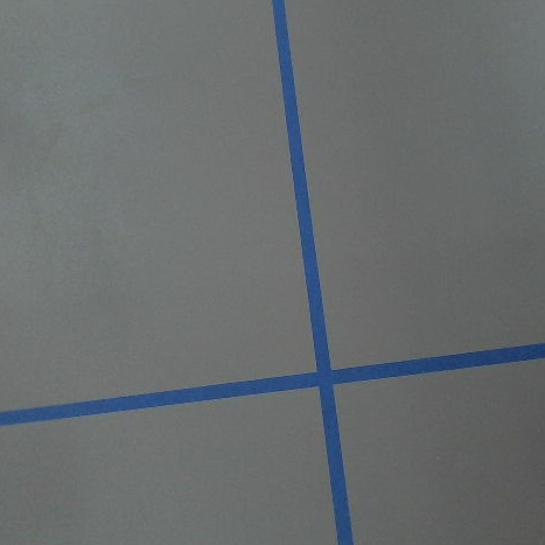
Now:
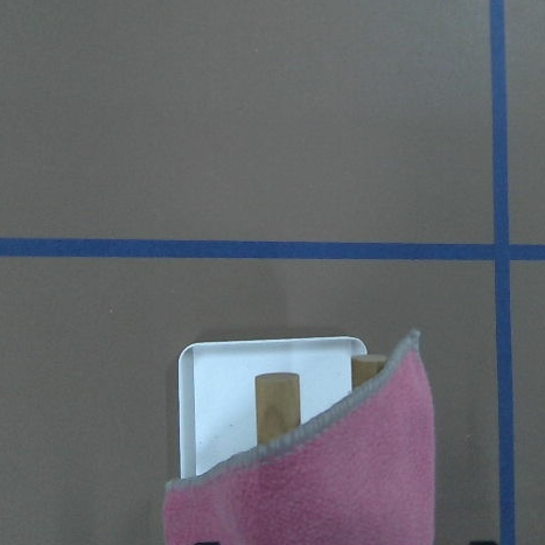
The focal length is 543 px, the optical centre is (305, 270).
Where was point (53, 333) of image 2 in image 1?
[539, 423]
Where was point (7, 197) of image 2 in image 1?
[482, 320]
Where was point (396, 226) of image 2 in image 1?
out of view
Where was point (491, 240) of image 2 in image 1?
out of view
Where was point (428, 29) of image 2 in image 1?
out of view
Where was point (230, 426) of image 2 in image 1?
out of view
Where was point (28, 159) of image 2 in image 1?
[490, 289]
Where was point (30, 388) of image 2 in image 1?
[531, 470]
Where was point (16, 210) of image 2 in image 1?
[490, 329]
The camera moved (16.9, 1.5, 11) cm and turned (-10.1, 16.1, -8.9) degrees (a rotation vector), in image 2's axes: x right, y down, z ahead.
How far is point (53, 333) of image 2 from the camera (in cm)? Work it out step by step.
Match in image 1: (539, 423)
Lens distortion: small
With the camera's turn undone = (539, 423) rotated by (10.1, -16.1, 8.9) degrees = (353, 336)
Disparity in x = 353 − 53 = 300 px
Pixels from centre = 353 − 305 = 48 px
Depth = (focal length × move right − pixels from centre × move ahead) ÷ disparity = (543 × 16.9 − 48 × 11) ÷ 300 = (9176.7 − 528) ÷ 300 = 8648.7 ÷ 300 = 28.8 cm
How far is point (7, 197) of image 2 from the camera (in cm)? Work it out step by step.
Match in image 1: (482, 320)
Lens distortion: small
With the camera's turn undone = (482, 320) rotated by (10.1, -16.1, 8.9) degrees = (321, 238)
Disparity in x = 321 − 7 = 314 px
Pixels from centre = 321 − 305 = 16 px
Depth = (focal length × move right − pixels from centre × move ahead) ÷ disparity = (543 × 16.9 − 16 × 11) ÷ 314 = (9176.7 − 176) ÷ 314 = 9000.7 ÷ 314 = 28.7 cm
